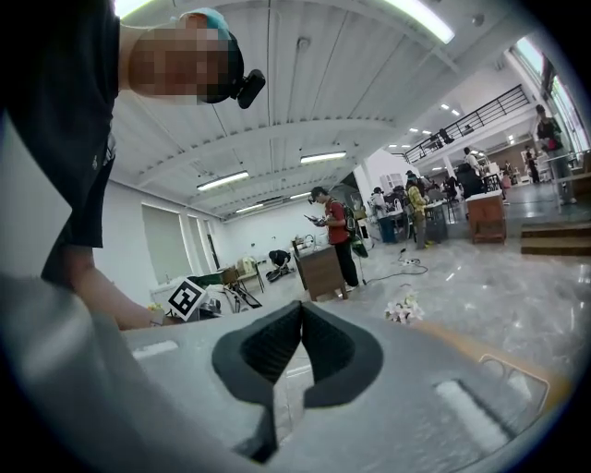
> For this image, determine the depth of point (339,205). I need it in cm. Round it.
177
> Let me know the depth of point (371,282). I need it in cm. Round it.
191
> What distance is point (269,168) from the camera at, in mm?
3681
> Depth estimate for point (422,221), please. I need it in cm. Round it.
212
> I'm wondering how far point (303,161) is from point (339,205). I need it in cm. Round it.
194
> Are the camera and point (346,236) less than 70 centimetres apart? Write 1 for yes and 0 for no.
0
